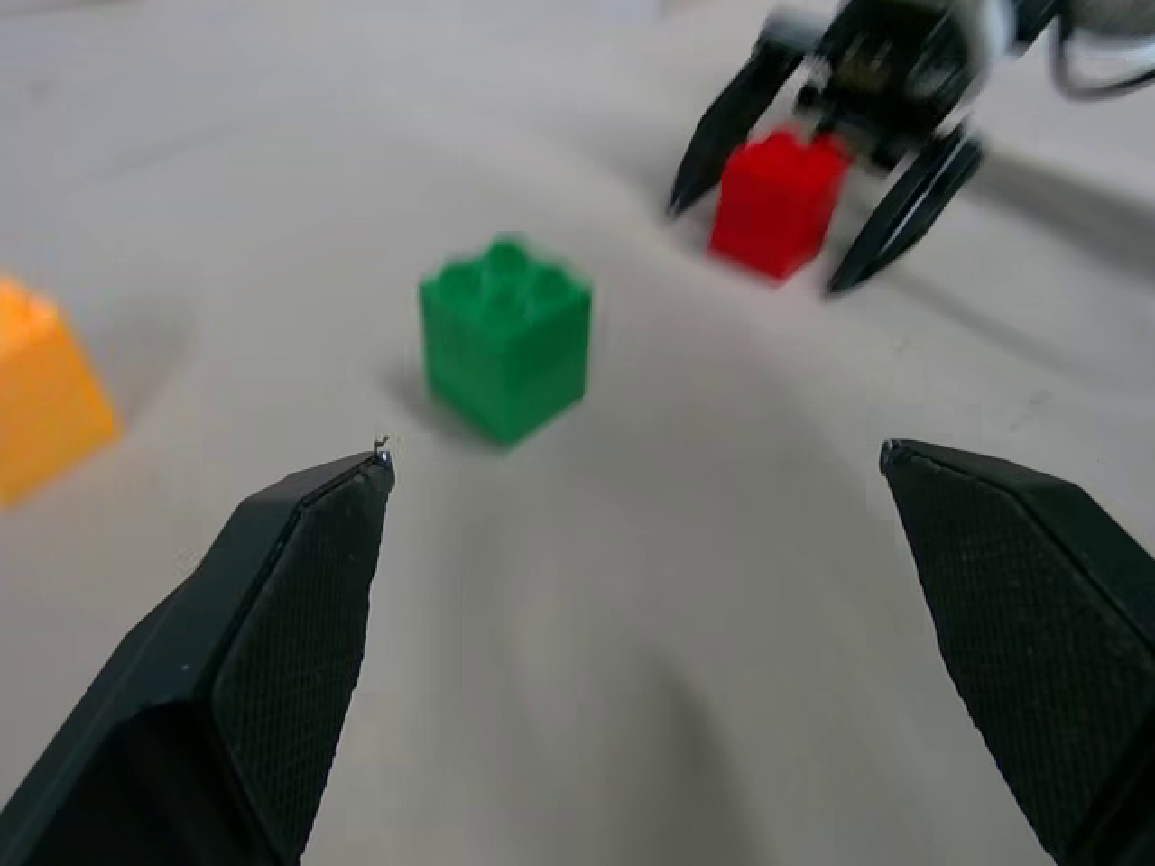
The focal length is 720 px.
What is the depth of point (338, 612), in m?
0.08
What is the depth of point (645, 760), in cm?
12.9
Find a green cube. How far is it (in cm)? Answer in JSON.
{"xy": [508, 311], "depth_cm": 16.5}
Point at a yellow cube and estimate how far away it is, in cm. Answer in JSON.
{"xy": [58, 415], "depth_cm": 16.2}
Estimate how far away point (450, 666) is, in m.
0.14
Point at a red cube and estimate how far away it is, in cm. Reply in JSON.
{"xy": [780, 181], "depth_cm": 22.8}
